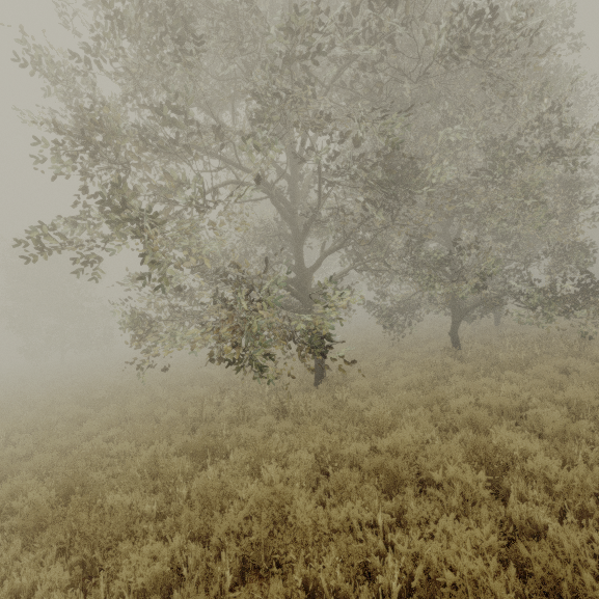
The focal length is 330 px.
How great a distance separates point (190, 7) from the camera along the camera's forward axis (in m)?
6.93

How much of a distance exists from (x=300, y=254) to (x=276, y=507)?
8.23 metres

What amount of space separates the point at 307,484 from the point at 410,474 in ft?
5.12

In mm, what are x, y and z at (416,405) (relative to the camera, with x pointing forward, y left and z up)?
(7798, -2731, -2487)

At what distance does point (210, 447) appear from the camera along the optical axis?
6.39 metres

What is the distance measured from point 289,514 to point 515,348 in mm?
11068

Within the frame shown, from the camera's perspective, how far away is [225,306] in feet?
24.2

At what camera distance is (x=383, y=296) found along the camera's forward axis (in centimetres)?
1725

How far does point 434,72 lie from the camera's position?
11096mm

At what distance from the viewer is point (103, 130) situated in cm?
610

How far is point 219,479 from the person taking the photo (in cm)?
561

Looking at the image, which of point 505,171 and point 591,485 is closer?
point 591,485

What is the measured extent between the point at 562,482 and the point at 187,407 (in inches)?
339

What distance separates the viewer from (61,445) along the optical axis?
26.6ft

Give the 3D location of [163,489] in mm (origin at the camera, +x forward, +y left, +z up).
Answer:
(5490, 2297, -3213)

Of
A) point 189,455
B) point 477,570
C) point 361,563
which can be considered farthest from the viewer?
point 189,455

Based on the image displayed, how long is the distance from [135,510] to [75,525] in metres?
0.77

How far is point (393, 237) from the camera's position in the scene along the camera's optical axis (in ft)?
48.0

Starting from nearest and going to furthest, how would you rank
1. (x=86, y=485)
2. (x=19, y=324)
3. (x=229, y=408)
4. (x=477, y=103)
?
(x=86, y=485)
(x=229, y=408)
(x=477, y=103)
(x=19, y=324)

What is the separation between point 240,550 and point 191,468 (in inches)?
99.5

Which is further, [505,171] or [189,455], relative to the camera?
[505,171]

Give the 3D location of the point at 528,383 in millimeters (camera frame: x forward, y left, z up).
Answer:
(8378, -5687, -2104)

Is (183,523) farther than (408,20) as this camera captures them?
No
